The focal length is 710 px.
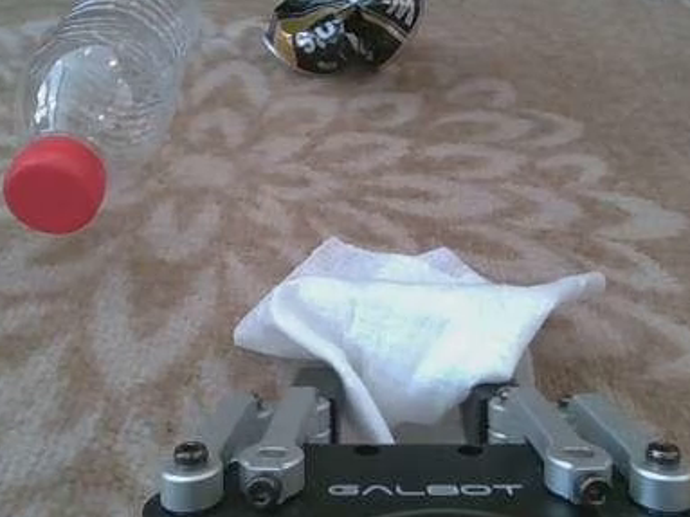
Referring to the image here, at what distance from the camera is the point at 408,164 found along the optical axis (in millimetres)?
354

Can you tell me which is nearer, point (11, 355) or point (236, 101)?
point (11, 355)

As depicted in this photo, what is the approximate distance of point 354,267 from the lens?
276 mm

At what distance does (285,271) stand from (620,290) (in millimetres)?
137

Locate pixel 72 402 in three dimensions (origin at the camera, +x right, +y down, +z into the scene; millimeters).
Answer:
(-81, 43, 215)

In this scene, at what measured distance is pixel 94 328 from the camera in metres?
0.240

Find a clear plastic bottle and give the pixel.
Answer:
(107, 74)

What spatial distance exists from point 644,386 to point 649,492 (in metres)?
0.125

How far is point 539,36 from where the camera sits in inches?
21.38

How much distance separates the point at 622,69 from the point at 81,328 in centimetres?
42.3

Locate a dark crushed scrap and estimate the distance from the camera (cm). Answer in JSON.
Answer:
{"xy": [343, 27], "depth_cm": 40.0}

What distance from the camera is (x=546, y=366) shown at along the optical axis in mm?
249

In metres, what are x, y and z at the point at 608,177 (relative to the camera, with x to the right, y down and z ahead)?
(0.139, -0.043, 0.367)

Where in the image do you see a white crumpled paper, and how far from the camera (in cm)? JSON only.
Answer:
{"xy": [411, 326], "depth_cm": 21.7}

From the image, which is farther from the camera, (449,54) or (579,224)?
(449,54)

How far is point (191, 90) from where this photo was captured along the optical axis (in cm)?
39.4

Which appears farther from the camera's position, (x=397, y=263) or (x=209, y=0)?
(x=209, y=0)

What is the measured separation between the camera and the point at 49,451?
0.201 metres

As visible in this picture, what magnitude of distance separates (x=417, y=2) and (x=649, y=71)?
0.658 ft

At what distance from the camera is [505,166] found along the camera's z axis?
36.4cm
